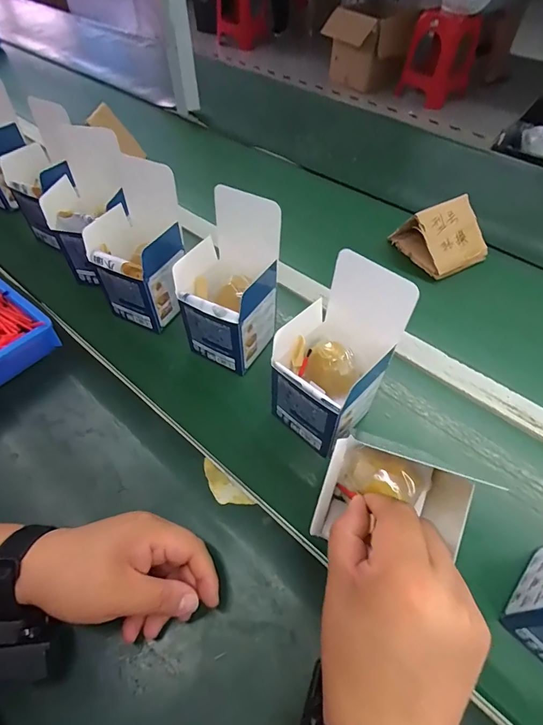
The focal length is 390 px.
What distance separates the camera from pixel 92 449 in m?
0.430

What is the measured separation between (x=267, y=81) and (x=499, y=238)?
713 millimetres

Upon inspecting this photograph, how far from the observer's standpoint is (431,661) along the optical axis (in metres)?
0.183

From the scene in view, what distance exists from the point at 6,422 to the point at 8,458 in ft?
0.130

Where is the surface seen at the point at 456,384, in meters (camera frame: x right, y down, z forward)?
(0.227, 0.027, 0.475)

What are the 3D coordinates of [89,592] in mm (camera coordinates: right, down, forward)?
(-128, 162, 273)

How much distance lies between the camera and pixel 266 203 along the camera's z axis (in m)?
0.382

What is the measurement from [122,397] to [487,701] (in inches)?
17.40

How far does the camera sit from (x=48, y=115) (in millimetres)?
524

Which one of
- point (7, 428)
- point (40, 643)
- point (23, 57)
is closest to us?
point (40, 643)

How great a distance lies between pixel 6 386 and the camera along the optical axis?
44.3 centimetres

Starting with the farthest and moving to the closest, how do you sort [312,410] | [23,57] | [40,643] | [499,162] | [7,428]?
[23,57] > [499,162] > [7,428] > [312,410] > [40,643]

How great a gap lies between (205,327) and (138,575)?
25.2 cm

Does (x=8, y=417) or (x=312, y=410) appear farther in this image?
(x=8, y=417)

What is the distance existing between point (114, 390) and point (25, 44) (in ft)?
3.453

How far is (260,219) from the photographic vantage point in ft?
1.302

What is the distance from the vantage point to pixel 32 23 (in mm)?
984

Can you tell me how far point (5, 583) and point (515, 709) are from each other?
1.274ft

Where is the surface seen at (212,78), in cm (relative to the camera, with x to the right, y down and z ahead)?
(-14.4, -69.6, 94.9)

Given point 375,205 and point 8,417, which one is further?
point 375,205

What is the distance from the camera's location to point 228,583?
0.337 m

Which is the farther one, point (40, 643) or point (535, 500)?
point (535, 500)

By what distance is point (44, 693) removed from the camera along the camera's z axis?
11.31 inches
